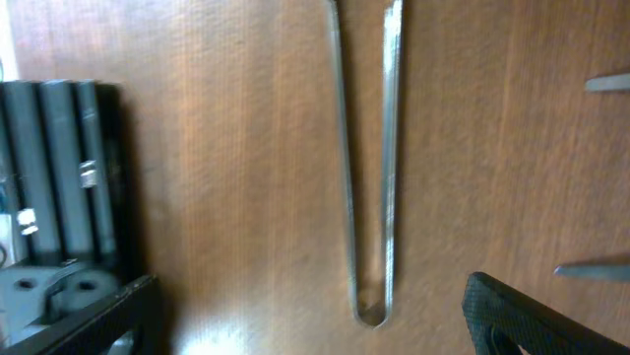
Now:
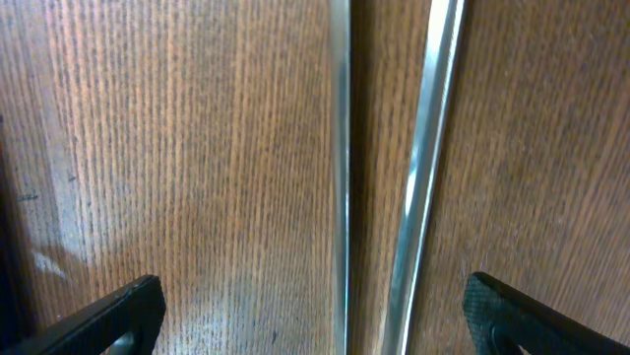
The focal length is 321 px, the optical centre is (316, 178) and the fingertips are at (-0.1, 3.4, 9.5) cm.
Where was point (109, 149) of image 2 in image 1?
[201, 134]
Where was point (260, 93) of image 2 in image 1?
[289, 95]
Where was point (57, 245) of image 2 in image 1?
[165, 199]
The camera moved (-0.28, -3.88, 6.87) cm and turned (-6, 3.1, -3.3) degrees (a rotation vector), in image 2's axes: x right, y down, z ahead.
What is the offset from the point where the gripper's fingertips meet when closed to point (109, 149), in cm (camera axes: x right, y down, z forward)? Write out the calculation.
Match in image 1: (201, 134)
Lens distortion: small
Without the rotation = (201, 134) rotated by (6, -3.1, 3.3) degrees = (182, 90)
Shift in x = 182 - 109 = 73 px
Pixels from centre = 182 - 316 = -134 px
Depth = (focal length * move right - pixels from centre * move ahead) / shift = (321 * (-0.28) - (-134) * 6.87) / 73 = (-89.88 - (-920.58)) / 73 = 830.7 / 73 = 11.4 cm
Right of the camera = (x - centre x) * depth / focal length = (109 - 316) * 11.4 / 321 = -7.4 cm
Down from the camera = (y - centre y) * depth / focal length = (149 - 178) * 11.4 / 321 = -1.0 cm
Offset = (right, down, depth) - fingertips = (-7.4, -1.0, 11.4) - (-0.1, 3.4, 9.5) = (-7.3, -4.4, 1.9) cm
Would closing now pinch that exact spot? no
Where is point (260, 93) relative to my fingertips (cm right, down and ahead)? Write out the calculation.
Match in image 1: (289, 95)
Lens distortion: small
Without the rotation = (289, 95) rotated by (6, -3.1, 3.3) degrees = (276, 55)
Shift in y = 55 - 93 = -38 px
Pixels from centre = 55 - 178 = -123 px
Depth = (focal length * move down - pixels from centre * move ahead) / shift = (321 * (-3.88) - (-123) * 6.87) / (-38) = (-1245.48 - (-845.01)) / (-38) = -400.47 / (-38) = 10.5 cm
Right of the camera = (x - centre x) * depth / focal length = (260 - 316) * 10.5 / 321 = -1.8 cm
Down from the camera = (y - centre y) * depth / focal length = (93 - 178) * 10.5 / 321 = -2.8 cm
Offset = (right, down, depth) - fingertips = (-1.8, -2.8, 10.5) - (-0.1, 3.4, 9.5) = (-1.7, -6.2, 1.0) cm
Would closing now pinch that exact spot? no
